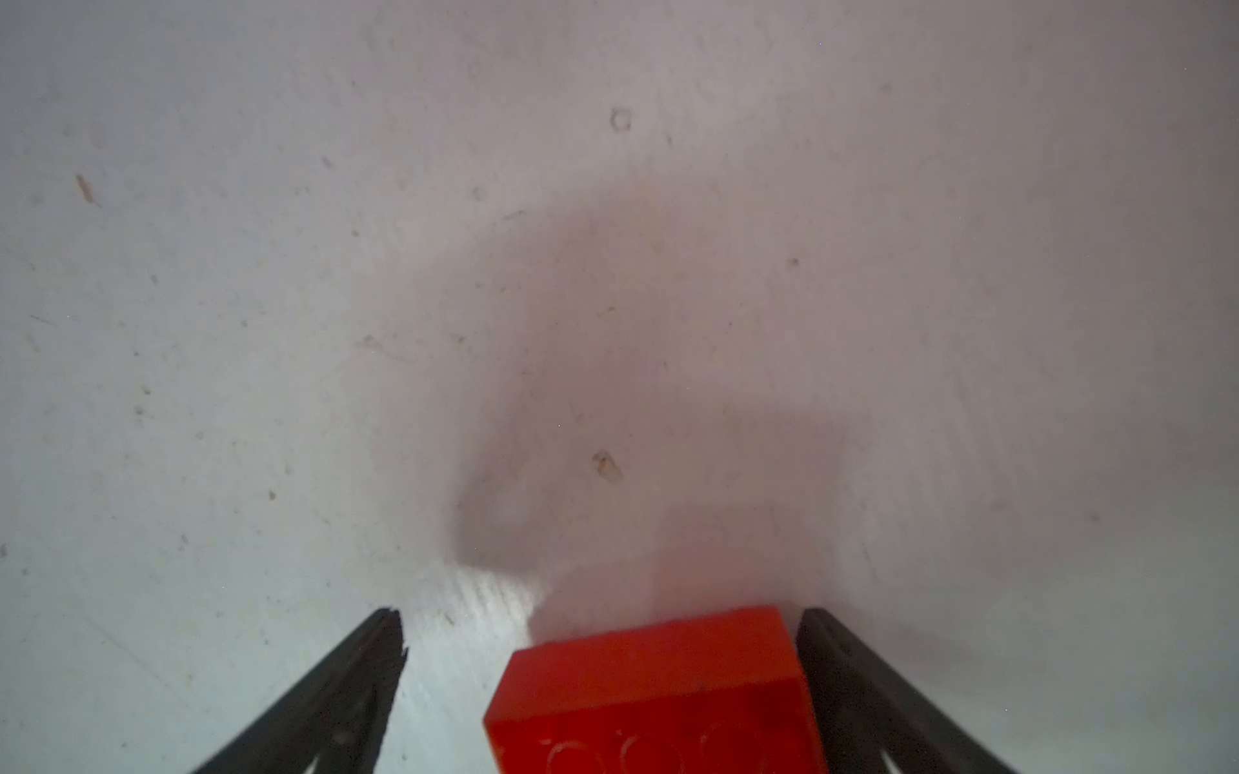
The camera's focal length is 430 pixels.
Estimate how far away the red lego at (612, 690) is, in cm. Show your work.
Physical size ≈ 6.1 cm
Opposite edges: (496, 690), (808, 690)
Apparent size = 808 - 496 = 312 px
Depth = focal length * physical size / apparent size = 430 * 6.1 / 312 = 8.4 cm
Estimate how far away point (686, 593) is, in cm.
10.2
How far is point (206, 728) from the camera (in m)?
0.13
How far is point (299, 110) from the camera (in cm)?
9.9
